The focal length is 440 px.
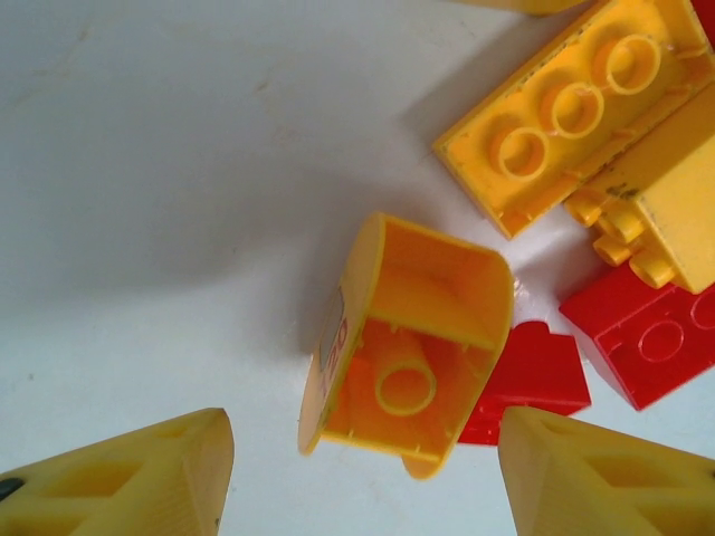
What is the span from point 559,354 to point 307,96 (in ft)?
0.328

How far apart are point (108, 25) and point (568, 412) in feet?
0.506

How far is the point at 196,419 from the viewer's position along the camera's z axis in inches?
3.34

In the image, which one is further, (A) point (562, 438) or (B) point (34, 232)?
(B) point (34, 232)

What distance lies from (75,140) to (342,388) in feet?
0.299

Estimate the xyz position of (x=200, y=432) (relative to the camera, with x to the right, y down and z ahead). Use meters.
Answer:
(-0.028, 0.030, 0.079)

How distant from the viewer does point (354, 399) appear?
0.332 ft

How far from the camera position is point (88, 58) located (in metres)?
0.105

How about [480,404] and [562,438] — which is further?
[480,404]

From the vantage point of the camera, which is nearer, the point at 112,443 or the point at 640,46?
the point at 112,443

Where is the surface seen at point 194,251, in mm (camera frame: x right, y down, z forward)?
(-46, -4, 122)

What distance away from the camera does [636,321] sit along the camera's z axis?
0.382 ft

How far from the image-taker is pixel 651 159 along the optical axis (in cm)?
10.0

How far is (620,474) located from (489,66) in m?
0.095

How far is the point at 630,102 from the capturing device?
0.350 feet

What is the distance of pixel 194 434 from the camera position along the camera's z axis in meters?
0.078

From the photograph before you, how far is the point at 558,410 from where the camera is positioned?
0.121 metres
